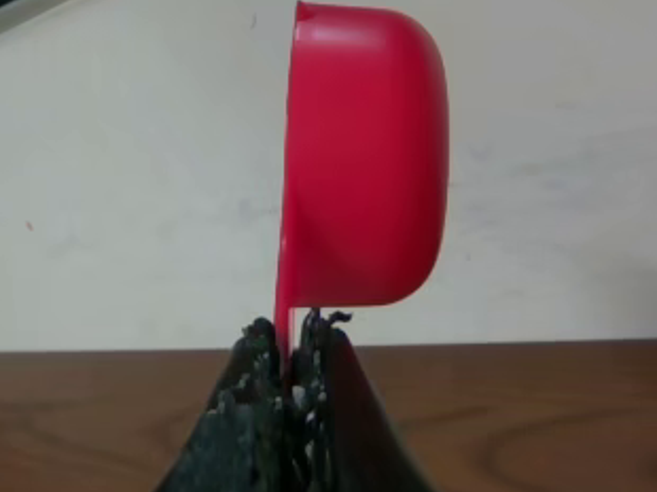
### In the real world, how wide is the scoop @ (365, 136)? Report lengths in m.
Close to 0.023m.

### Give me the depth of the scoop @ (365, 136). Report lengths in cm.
It's 9.4cm away.

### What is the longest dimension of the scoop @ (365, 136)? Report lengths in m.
It comes to about 0.044m.

